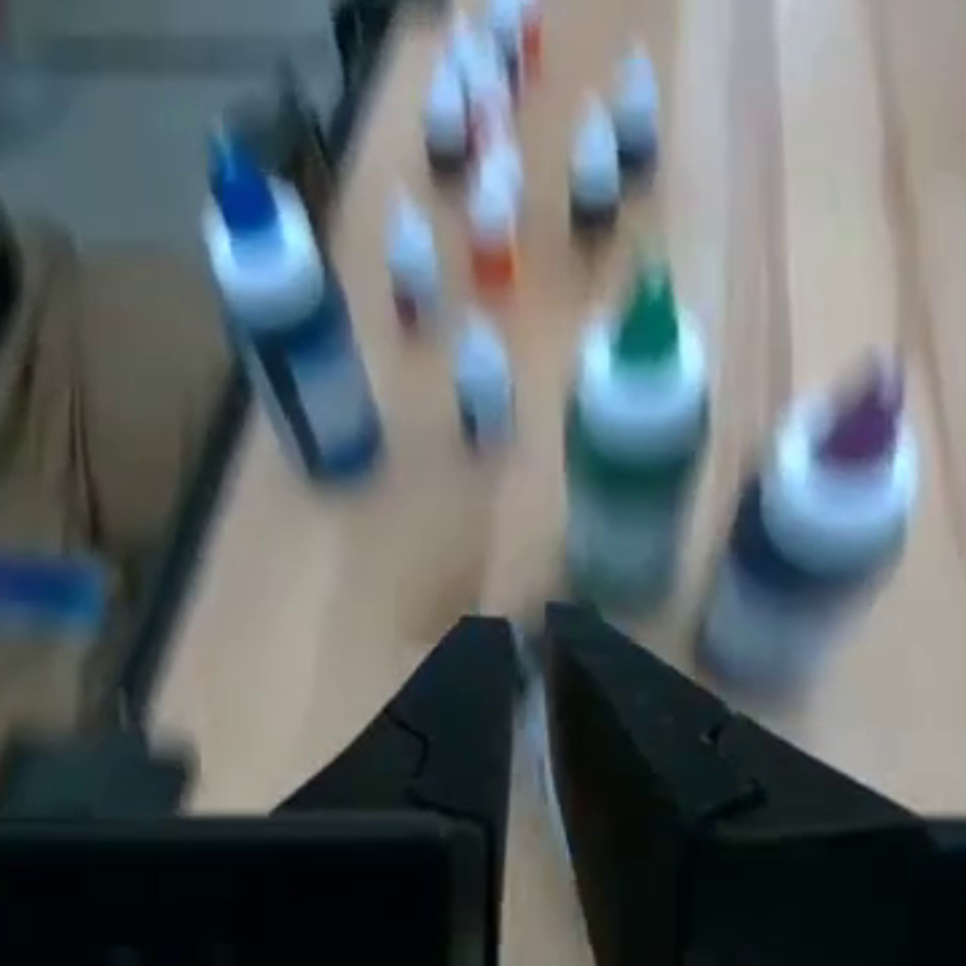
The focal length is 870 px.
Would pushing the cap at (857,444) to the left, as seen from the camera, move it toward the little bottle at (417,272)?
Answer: yes
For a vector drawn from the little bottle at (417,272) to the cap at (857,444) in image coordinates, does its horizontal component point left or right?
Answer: right
